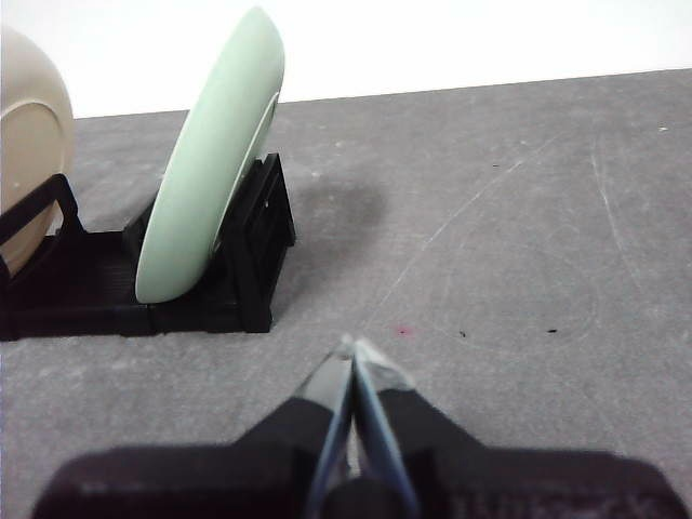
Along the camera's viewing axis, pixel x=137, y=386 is 29.5 cm out.
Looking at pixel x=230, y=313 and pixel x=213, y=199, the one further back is pixel x=230, y=313.
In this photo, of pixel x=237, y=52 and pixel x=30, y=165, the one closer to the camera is pixel x=237, y=52.
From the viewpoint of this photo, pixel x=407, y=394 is 9.9 cm away.
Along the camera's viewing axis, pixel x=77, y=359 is 32.1 cm out.
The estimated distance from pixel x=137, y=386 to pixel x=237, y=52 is 20.1 cm.
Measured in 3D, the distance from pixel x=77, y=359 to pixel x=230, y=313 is 10.5 cm.
